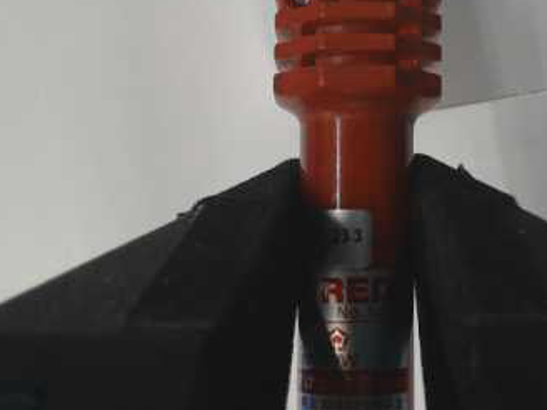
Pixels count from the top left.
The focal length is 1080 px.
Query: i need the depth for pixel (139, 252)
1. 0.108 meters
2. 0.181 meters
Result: 1.
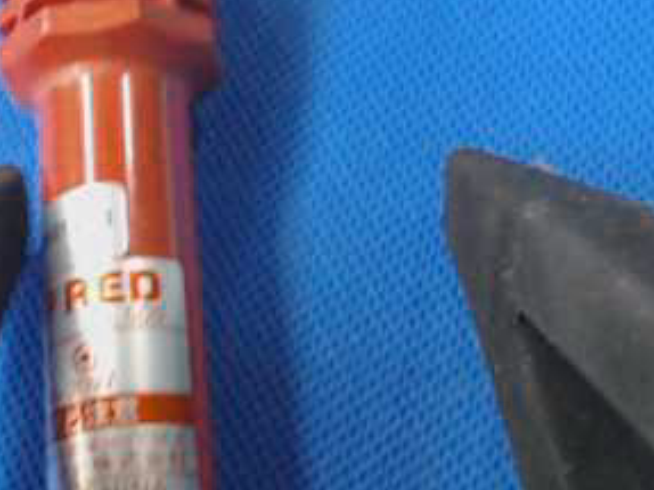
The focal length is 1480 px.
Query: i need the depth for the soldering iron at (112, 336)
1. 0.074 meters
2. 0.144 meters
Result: 2.
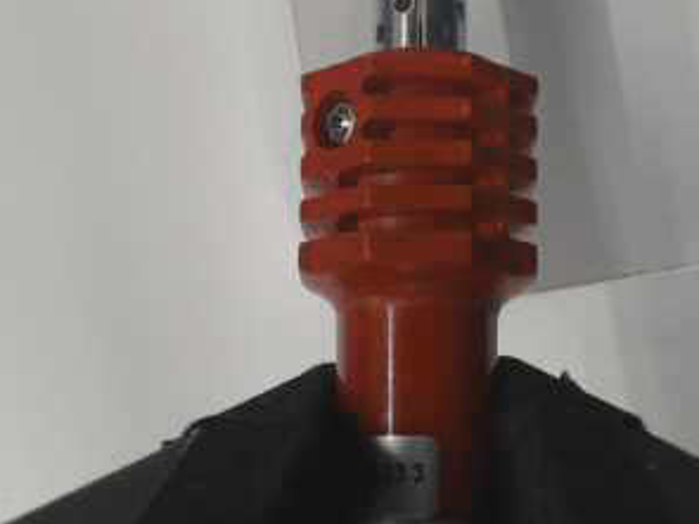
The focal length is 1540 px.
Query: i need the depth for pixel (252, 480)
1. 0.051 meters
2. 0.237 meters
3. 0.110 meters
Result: 3.
